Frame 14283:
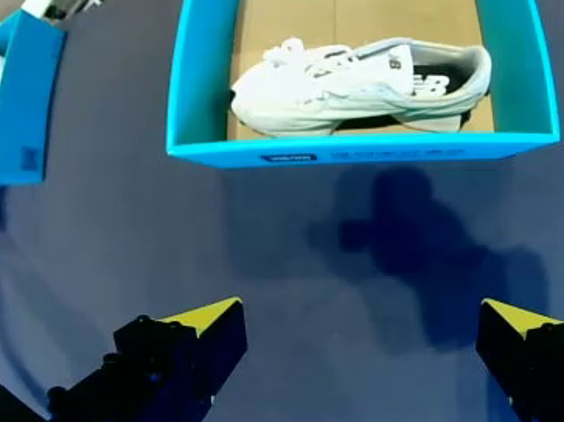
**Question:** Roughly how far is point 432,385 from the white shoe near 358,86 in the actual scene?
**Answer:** Roughly 16.0 in.

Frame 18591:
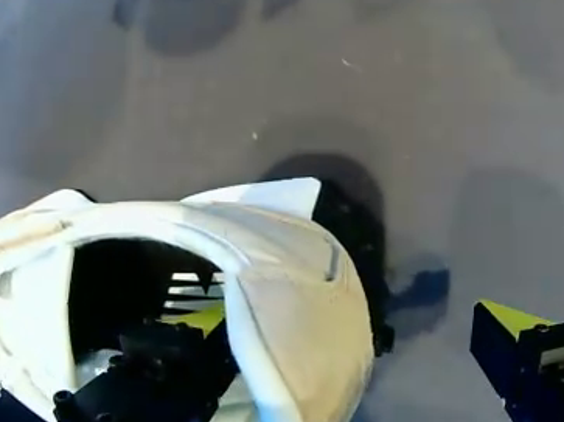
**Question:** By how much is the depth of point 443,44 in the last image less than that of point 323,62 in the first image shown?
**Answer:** 6.0 in.

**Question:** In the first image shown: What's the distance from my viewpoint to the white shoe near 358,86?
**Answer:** Roughly 11.2 in.

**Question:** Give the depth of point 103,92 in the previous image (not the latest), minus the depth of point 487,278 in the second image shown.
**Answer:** 12.5 in.

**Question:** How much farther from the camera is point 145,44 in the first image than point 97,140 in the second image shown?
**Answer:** 11.0 in.

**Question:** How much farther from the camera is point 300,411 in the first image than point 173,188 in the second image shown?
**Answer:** 9.9 in.

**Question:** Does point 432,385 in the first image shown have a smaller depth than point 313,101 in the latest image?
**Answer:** No.

